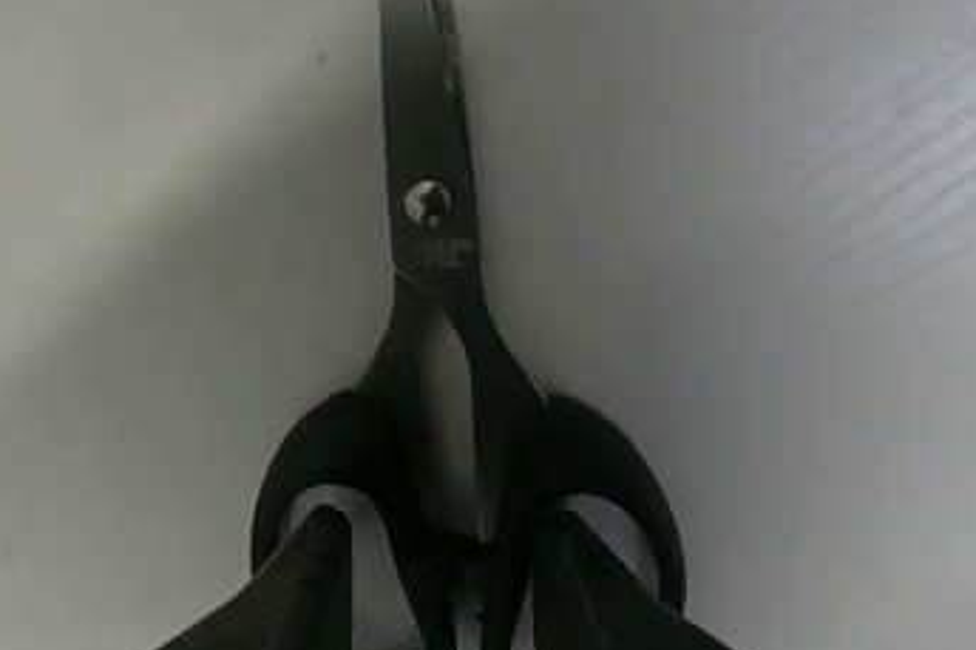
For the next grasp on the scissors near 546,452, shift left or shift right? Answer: right
